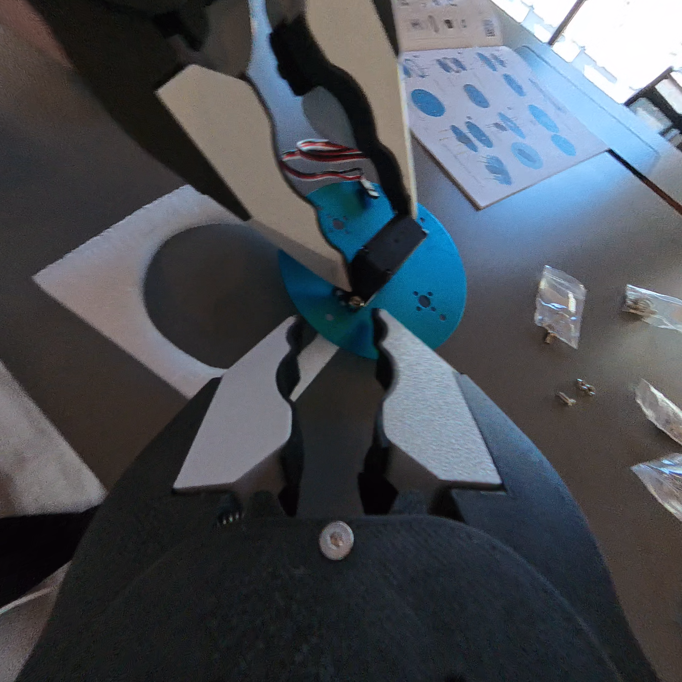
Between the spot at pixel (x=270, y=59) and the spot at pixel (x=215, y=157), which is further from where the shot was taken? The spot at pixel (x=270, y=59).
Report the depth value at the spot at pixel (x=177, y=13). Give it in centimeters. Approximately 7.8 cm.
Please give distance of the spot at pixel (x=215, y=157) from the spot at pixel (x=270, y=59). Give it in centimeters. Approximately 24.9 cm.
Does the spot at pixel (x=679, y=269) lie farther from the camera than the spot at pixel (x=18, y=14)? Yes.
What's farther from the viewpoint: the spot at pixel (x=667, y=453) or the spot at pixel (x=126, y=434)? The spot at pixel (x=667, y=453).
